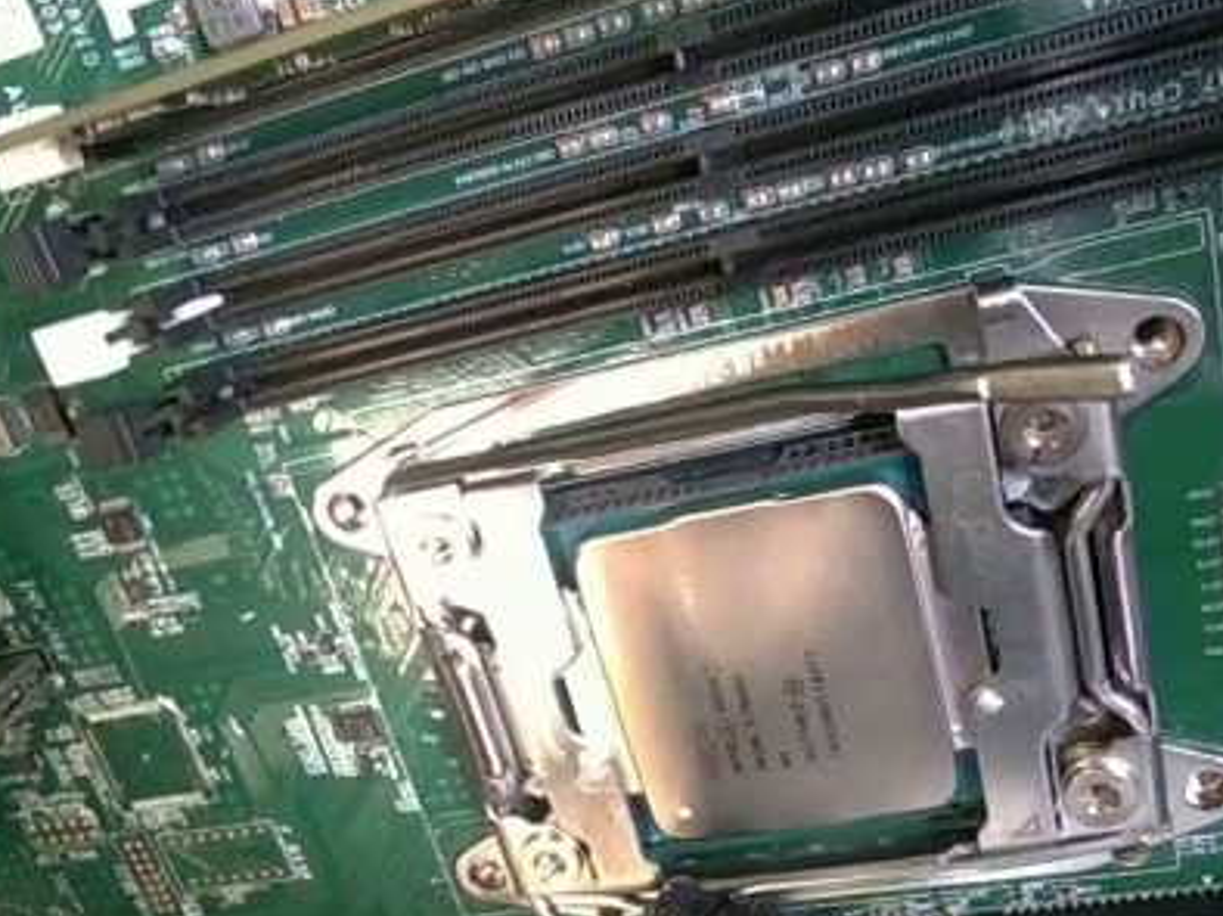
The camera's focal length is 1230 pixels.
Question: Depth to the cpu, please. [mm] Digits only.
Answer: 140

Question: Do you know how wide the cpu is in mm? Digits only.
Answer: 40

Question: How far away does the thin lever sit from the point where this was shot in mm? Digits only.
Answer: 130

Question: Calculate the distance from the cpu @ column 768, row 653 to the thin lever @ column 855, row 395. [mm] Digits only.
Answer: 31

